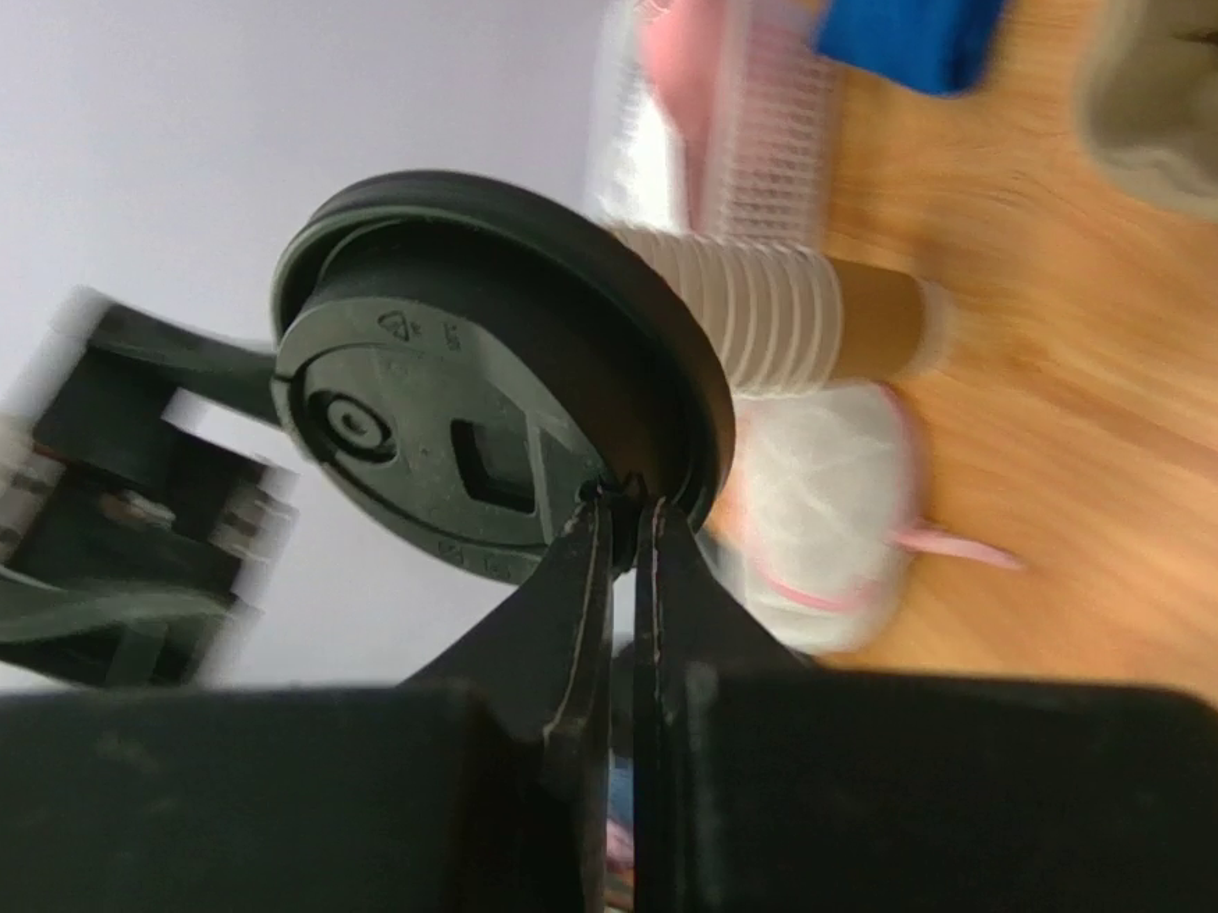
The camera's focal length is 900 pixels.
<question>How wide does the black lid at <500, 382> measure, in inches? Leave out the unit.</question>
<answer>3</answer>
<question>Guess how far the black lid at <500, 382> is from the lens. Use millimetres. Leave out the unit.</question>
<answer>137</answer>
